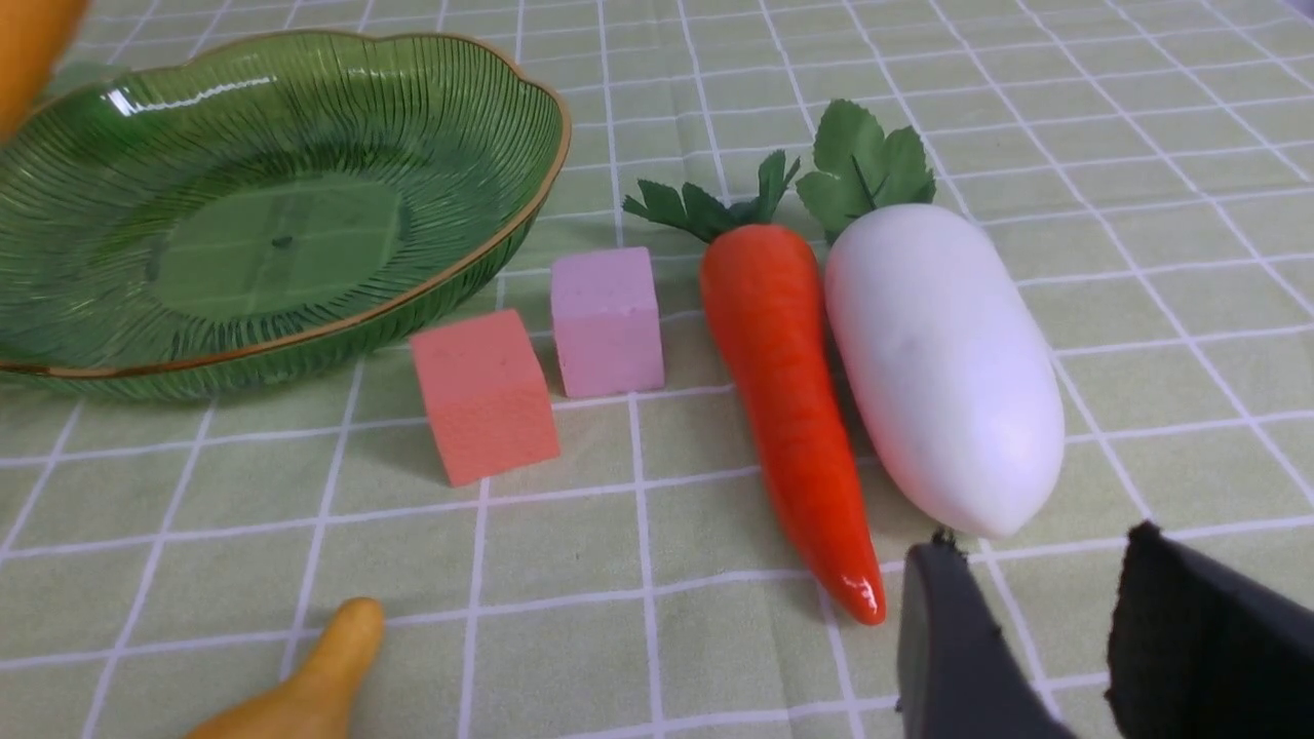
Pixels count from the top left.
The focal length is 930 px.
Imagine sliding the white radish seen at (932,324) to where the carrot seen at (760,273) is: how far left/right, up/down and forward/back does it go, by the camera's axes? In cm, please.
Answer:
4.7 cm to the left, 2.1 cm up, 4.7 cm forward
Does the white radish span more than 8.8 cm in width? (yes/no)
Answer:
No
